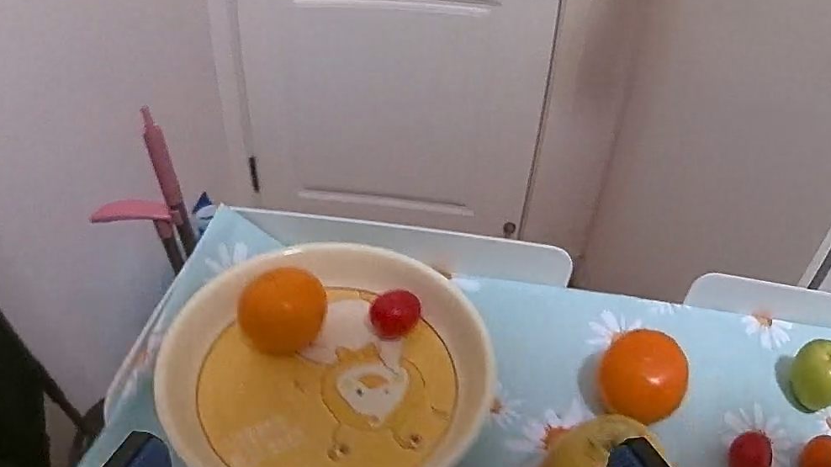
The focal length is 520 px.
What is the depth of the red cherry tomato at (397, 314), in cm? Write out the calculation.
Physical span ≈ 3.3 cm
Endpoints: (369, 314), (420, 314)
Span in the image = 420 − 369 = 51 px
Distance = focal length × physical span / span in the image = 520 × 3.3 / 51 = 33.6 cm
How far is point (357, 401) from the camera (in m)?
0.31
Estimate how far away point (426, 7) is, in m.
1.02
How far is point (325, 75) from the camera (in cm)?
116.9
